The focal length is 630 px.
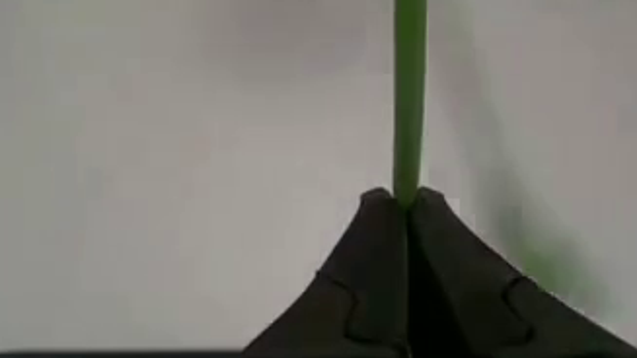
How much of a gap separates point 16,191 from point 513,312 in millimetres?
334

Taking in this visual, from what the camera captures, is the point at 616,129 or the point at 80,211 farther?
the point at 616,129

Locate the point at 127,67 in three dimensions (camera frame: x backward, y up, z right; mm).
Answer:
(-381, 68, -115)

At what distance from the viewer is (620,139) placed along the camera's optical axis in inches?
16.12

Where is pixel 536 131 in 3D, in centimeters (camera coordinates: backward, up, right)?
(-40.3, 3.1, 14.2)

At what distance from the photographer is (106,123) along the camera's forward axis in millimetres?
366

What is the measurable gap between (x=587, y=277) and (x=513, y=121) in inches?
4.16

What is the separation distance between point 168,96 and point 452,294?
330mm

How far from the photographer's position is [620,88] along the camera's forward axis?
424 mm

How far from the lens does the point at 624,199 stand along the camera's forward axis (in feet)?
1.287

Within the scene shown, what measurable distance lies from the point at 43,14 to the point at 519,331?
0.392m

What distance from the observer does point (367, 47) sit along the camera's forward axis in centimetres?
41.0

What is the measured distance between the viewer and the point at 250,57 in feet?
1.294

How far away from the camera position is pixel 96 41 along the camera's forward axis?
1.258 feet

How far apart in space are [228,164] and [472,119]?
15.7 centimetres

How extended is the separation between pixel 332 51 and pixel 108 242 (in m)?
0.178

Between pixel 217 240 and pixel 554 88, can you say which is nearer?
pixel 217 240

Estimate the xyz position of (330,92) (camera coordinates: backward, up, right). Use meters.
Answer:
(-0.394, 0.055, 0.008)

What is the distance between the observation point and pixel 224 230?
0.353 metres

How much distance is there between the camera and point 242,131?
0.376 metres
